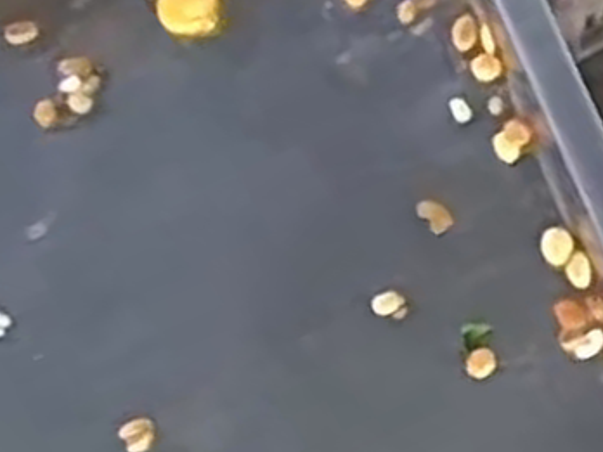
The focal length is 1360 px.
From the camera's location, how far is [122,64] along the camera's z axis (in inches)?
26.07

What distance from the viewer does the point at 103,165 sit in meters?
0.650

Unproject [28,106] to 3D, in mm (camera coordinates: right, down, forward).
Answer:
(-126, -57, 662)

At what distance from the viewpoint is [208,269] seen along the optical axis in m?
0.626

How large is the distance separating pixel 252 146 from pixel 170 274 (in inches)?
2.78

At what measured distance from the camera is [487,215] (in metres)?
0.621

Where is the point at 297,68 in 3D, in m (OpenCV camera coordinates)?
(-0.002, -0.076, 0.655)

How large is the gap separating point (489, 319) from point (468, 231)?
43mm

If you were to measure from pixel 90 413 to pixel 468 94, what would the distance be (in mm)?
221

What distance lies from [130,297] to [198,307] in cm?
3.1

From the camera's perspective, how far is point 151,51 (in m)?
0.662

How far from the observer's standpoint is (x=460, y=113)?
635 millimetres

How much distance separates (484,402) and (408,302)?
0.182 feet

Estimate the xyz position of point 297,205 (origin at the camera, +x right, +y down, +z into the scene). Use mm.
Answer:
(-2, -10, 631)

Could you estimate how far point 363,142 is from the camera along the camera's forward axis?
0.638 metres

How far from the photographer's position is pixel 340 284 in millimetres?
613

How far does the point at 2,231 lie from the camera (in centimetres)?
64.4

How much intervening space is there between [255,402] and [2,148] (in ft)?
0.565
